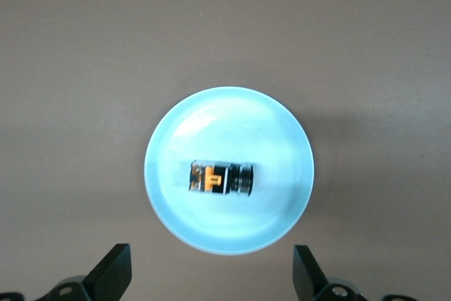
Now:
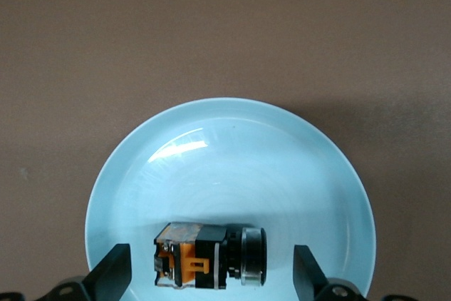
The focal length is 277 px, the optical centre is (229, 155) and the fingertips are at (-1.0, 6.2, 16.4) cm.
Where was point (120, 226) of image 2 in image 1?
[165, 160]
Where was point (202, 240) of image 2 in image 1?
[218, 165]
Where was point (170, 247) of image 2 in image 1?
[200, 168]
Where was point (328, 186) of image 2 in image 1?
[291, 145]
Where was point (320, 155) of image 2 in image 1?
[288, 127]
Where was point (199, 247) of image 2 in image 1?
[216, 169]
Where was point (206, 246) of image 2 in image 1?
[220, 169]
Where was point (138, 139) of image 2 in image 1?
[181, 107]
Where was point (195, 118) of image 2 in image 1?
[217, 98]
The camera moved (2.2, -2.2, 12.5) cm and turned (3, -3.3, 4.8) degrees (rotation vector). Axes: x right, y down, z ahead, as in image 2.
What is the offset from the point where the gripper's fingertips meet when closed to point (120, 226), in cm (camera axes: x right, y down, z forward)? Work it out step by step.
Same point in image 1: (165, 160)
Lens distortion: small
Without the rotation = (165, 160) rotated by (-3, 3.3, -4.8) degrees = (183, 179)
Disparity in x = 183 - 120 = 63 px
Pixels from centre = 183 - 229 = -46 px
Depth = (focal length * move right - pixels from centre * move ahead) / disparity = (277 * 2.2 - (-46) * 12.5) / 63 = (609.4 - (-575)) / 63 = 1184.4 / 63 = 18.8 cm
Right of the camera = (x - centre x) * depth / focal length = (120 - 229) * 18.8 / 277 = -7.4 cm
Down from the camera = (y - centre y) * depth / focal length = (226 - 155) * 18.8 / 277 = 4.8 cm
Offset = (right, down, depth) - fingertips = (-7.4, 4.8, 18.8) - (-1.0, 6.2, 16.4) = (-6.4, -1.4, 2.4) cm
Between the fingers? no
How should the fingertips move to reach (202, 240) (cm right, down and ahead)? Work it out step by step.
Same point in image 1: (218, 165)
Lens distortion: small
Without the rotation = (218, 165) rotated by (-3, 3.3, -4.8) degrees = (235, 180)
Disparity in y = 180 - 240 = -60 px
Pixels from centre = 180 - 155 = 25 px
Depth = (focal length * move down - pixels from centre * move ahead) / disparity = (277 * (-2.2) - 25 * 12.5) / (-60) = (-609.4 - 312.5) / (-60) = -921.9 / (-60) = 15.4 cm
Right of the camera = (x - centre x) * depth / focal length = (202 - 229) * 15.4 / 277 = -1.5 cm
Down from the camera = (y - centre y) * depth / focal length = (240 - 155) * 15.4 / 277 = 4.7 cm
Offset = (right, down, depth) - fingertips = (-1.5, 4.7, 15.4) - (-1.0, 6.2, 16.4) = (-0.5, -1.5, -1.0) cm
Between the fingers? maybe
